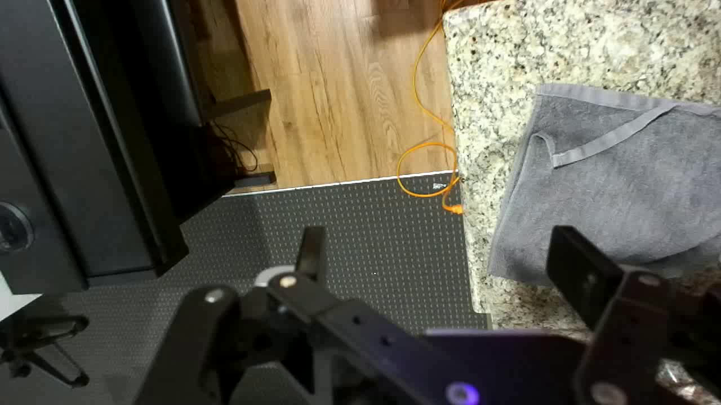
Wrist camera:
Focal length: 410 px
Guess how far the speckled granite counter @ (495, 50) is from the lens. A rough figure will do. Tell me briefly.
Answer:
Looking through the camera, the speckled granite counter @ (495, 50) is about 57 cm away.
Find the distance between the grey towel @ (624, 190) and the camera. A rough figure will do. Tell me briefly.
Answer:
The grey towel @ (624, 190) appears at a camera distance of 57 cm.
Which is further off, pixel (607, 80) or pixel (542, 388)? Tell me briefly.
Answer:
Comparing pixel (542, 388) and pixel (607, 80), the more distant object is pixel (607, 80).
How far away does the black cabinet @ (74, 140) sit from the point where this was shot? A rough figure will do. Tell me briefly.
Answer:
The depth of the black cabinet @ (74, 140) is 89 cm.
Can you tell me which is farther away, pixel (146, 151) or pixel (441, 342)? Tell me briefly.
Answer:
Of pixel (146, 151) and pixel (441, 342), the more distant from the viewpoint is pixel (146, 151).
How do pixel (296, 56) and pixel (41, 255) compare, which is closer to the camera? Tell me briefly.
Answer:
Of pixel (296, 56) and pixel (41, 255), nearest the camera position is pixel (41, 255).
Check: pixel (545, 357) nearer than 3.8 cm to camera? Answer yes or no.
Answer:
no
